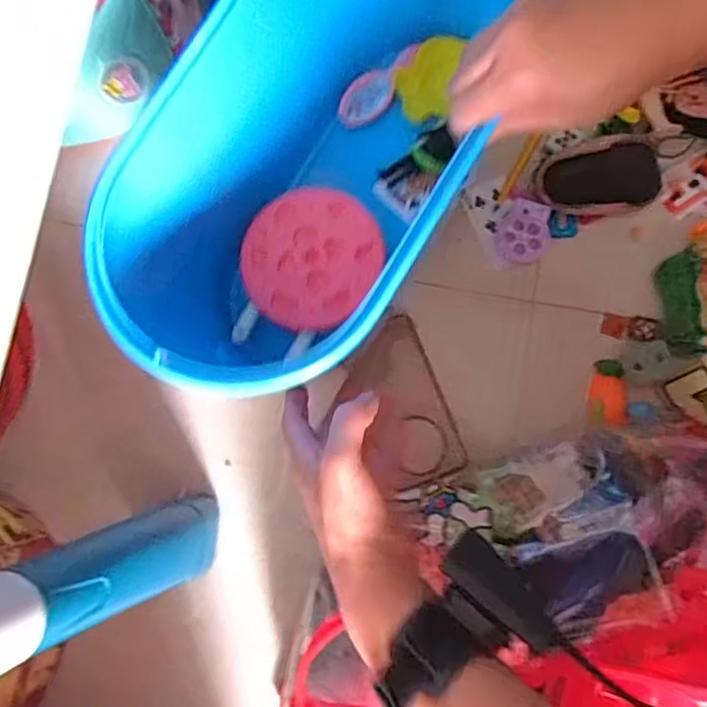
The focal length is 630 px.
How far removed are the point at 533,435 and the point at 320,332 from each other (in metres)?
0.25

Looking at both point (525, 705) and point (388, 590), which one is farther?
point (388, 590)

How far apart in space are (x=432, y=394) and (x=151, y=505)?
11.86 inches

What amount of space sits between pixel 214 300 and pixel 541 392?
33.7cm

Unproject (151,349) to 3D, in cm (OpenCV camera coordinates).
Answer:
(-11.9, -0.3, 37.0)

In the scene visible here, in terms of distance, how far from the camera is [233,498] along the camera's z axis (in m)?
0.63

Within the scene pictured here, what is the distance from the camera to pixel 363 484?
1.226ft

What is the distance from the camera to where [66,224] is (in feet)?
2.24

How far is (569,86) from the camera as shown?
32.8 centimetres

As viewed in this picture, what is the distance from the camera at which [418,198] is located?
56.1cm

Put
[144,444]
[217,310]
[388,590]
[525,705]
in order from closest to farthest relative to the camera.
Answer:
[525,705] → [388,590] → [217,310] → [144,444]

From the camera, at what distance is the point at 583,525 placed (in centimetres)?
49.6

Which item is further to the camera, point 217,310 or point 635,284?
point 635,284

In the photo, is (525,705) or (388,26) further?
(388,26)

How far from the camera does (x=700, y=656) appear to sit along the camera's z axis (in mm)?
409

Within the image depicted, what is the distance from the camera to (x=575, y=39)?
0.32 metres

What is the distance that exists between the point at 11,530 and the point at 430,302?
1.481 ft

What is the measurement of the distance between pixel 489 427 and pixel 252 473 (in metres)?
0.24

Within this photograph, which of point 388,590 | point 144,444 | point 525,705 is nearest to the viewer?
point 525,705

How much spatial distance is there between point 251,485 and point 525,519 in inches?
10.57

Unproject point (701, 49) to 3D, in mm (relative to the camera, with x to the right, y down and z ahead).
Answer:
(177, -155, 310)

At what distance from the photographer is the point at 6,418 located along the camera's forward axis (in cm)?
59.3

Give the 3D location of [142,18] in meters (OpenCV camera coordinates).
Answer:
(-0.191, -0.304, 0.556)
